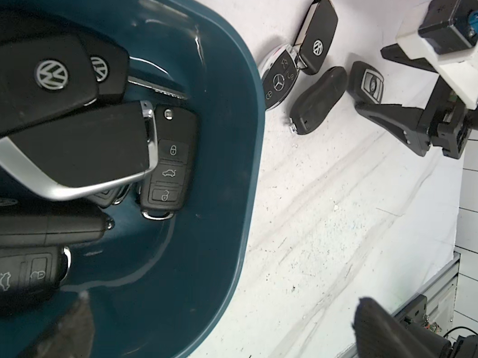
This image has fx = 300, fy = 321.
Operator: Is the fingertip distance to the storage box near (219, 172) shorter than 16cm?
Robot: Yep
